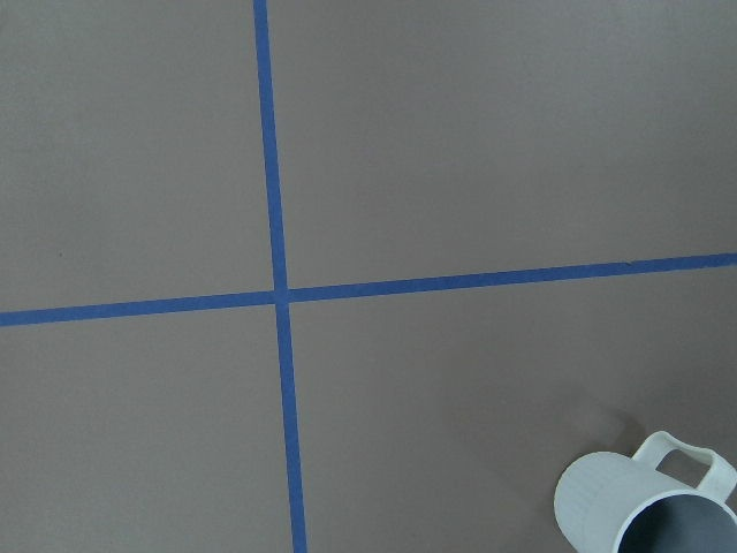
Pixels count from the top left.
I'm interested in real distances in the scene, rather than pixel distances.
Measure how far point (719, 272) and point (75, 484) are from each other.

50.9cm.

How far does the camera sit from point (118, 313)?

39.3cm.

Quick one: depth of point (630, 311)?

41.1cm.

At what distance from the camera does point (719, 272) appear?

41.6cm.

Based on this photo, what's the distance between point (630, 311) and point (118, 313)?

38.5cm.

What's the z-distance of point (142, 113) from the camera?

40.1cm.

